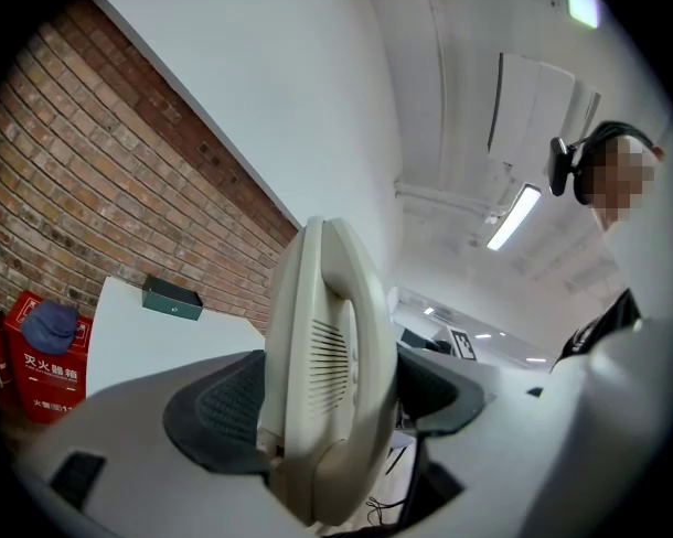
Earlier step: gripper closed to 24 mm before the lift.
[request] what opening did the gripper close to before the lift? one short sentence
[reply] The gripper closed to 24 mm before the lift.
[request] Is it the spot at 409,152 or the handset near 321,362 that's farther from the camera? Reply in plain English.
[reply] Farther: the spot at 409,152
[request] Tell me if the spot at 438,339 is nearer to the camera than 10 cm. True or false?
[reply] False.
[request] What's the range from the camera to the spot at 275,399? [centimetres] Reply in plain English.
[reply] It's 6.5 cm away.
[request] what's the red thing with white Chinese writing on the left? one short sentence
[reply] It's a fire extinguisher box.
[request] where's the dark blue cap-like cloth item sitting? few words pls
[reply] on top of the red box
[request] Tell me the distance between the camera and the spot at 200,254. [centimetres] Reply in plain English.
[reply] The spot at 200,254 sits about 64.8 cm away.
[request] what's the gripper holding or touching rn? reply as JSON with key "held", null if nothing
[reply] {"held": "cream corded-style telephone"}
